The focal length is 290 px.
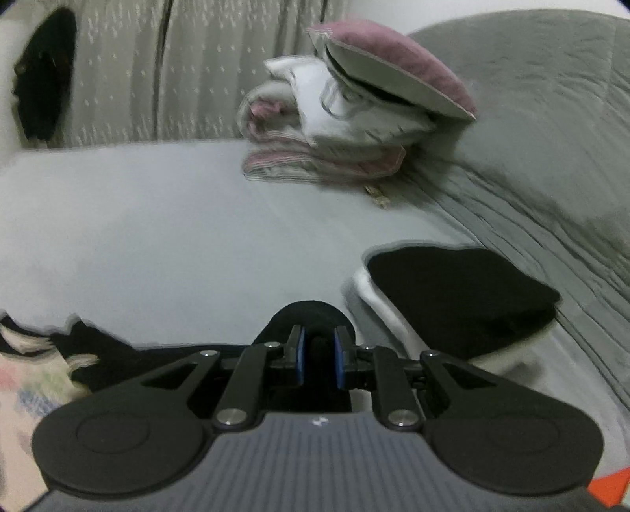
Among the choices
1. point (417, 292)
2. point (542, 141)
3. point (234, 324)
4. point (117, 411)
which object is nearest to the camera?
point (117, 411)

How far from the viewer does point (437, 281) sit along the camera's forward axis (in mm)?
231

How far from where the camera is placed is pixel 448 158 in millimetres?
663

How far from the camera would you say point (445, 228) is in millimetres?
593

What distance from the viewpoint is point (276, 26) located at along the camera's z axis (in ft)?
5.524

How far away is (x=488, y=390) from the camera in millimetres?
60

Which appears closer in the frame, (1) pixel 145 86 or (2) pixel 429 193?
(2) pixel 429 193

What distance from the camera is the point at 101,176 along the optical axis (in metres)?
0.693

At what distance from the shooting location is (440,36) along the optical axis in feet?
2.420

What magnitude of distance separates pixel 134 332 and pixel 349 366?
26.9 cm

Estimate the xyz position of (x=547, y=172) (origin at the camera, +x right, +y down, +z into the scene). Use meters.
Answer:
(0.415, -0.161, 0.391)

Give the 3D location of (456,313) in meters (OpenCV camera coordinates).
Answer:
(0.100, 0.037, 0.194)

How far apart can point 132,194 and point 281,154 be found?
1.365ft

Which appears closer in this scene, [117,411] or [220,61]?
[117,411]

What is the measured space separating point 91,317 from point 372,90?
73.4 centimetres

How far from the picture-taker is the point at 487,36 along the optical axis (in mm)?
541

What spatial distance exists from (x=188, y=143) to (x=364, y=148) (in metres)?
0.875

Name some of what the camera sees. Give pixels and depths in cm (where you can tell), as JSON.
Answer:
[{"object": "black sleeve", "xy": [311, 315]}, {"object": "gray curtain", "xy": [158, 71], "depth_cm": 162.7}]
